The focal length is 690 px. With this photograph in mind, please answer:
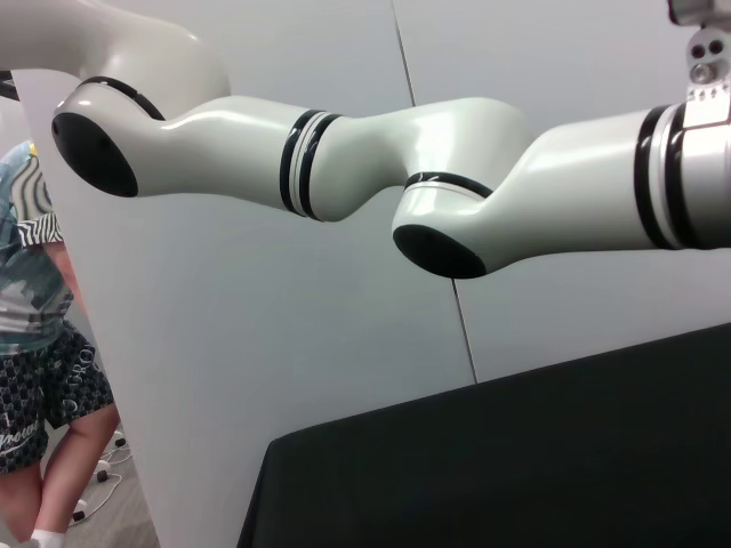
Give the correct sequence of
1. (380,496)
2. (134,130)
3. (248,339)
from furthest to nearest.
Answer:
(248,339) > (380,496) > (134,130)

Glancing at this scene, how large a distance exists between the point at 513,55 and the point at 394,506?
0.47 meters

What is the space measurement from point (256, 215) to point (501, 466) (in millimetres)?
358

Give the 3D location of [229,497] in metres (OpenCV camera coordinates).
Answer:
(-0.160, 0.246, 0.772)

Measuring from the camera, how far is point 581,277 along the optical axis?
0.77m

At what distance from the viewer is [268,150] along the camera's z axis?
0.38 m

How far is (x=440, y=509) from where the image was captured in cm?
54.6

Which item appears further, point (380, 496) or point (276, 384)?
point (276, 384)

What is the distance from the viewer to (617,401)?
66.6 cm

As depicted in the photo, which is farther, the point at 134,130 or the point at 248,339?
the point at 248,339

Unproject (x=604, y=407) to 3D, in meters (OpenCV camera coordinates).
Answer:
(0.219, 0.124, 0.658)

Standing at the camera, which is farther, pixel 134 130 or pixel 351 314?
pixel 351 314

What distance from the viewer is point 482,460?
0.61 m

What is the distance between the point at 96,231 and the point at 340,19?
0.34 metres

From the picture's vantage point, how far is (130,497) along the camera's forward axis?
2.47 m

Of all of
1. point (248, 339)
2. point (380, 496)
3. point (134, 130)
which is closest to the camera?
point (134, 130)

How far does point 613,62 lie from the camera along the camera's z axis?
73.7 centimetres

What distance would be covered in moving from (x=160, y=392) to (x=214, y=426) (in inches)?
2.72

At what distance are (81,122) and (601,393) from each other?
0.53 m

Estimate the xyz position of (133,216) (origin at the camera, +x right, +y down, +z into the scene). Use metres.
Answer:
(-0.255, -0.063, 0.737)

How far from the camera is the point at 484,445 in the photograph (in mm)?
634

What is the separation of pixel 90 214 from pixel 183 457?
28.1 cm

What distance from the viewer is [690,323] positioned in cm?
79.7
